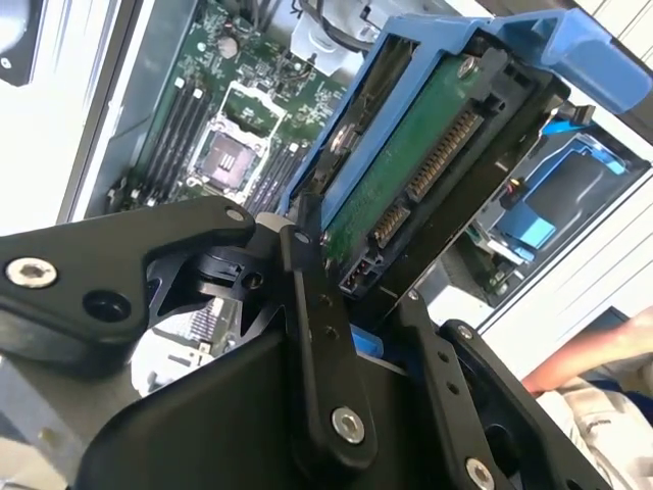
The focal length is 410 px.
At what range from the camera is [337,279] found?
118 mm

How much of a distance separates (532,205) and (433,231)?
0.34m

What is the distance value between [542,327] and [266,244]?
0.69 m

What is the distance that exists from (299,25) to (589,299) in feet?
1.99

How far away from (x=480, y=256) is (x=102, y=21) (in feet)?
1.64

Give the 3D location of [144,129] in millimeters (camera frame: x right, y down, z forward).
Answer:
(-205, -130, 458)

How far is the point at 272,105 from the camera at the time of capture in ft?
1.51

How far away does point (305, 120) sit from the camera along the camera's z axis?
1.536ft

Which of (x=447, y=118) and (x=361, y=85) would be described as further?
(x=361, y=85)

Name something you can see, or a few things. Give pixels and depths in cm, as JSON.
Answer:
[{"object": "disk", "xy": [408, 164], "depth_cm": 11.0}]

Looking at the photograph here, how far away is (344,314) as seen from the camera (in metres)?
0.09

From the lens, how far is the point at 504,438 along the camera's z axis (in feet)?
0.31

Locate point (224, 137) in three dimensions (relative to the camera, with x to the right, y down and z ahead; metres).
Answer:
(-0.118, -0.125, 0.477)

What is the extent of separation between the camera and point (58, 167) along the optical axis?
20.76 inches

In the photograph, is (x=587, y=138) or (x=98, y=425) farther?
(x=587, y=138)

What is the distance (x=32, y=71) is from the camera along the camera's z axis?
469 millimetres

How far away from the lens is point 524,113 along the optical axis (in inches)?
3.57

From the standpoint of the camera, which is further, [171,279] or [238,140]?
[238,140]
